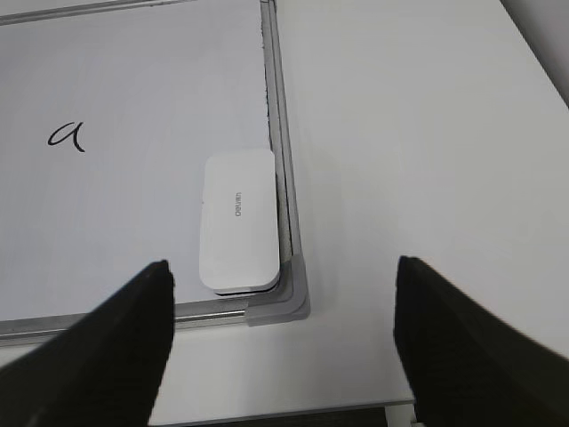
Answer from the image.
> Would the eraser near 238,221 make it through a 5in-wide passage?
Yep
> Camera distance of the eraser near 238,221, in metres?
Depth: 0.344m.
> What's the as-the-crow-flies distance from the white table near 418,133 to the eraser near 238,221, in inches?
Estimated: 7.7in.
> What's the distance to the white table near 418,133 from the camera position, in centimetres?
41.7cm, roughly.
